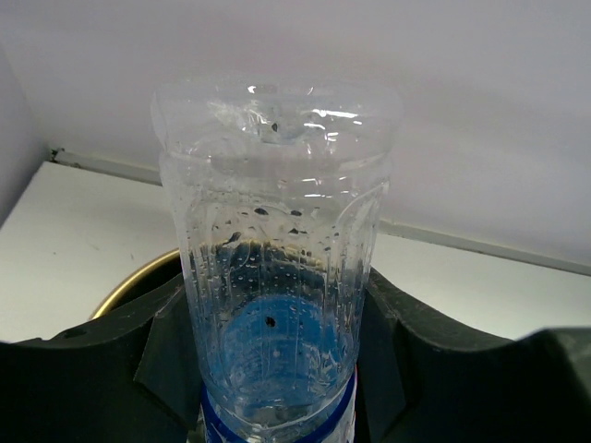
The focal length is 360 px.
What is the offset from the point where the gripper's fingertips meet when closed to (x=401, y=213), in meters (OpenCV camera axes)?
(0.197, -0.040, 0.520)

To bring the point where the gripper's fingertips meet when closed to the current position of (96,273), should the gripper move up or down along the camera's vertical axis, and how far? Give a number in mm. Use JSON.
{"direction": "down", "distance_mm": 49}

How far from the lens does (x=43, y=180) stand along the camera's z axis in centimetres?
55.6

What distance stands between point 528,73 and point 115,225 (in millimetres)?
596

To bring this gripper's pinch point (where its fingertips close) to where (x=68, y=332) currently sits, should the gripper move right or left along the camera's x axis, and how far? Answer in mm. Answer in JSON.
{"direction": "left", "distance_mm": 42}

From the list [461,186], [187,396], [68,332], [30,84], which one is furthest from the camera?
[461,186]

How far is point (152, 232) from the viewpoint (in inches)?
21.98

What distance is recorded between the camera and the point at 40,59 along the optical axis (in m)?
0.467

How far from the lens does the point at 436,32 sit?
400 millimetres

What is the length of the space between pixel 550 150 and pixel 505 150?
0.207ft

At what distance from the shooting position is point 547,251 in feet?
2.399

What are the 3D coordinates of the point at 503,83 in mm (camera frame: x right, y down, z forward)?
(255, -177, 443)

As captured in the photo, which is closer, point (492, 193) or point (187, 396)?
point (187, 396)

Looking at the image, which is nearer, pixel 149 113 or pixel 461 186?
pixel 149 113

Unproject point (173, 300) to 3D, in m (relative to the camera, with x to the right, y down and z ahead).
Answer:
(-0.034, 0.020, 0.098)

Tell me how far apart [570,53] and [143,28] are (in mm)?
494

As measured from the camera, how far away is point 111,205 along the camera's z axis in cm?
56.3

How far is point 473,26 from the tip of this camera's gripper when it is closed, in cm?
39.1

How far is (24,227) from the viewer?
51.1cm

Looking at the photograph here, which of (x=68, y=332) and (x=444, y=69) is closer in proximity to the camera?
(x=68, y=332)

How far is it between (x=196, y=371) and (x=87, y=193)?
0.549 m

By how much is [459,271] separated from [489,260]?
8.4cm

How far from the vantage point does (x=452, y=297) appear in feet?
2.069

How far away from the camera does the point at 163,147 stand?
1.881ft

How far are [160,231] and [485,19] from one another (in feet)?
1.668

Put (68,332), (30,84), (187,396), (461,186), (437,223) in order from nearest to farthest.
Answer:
(68,332), (187,396), (30,84), (461,186), (437,223)

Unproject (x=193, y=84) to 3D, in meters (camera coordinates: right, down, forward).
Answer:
(-0.139, -0.189, 0.478)
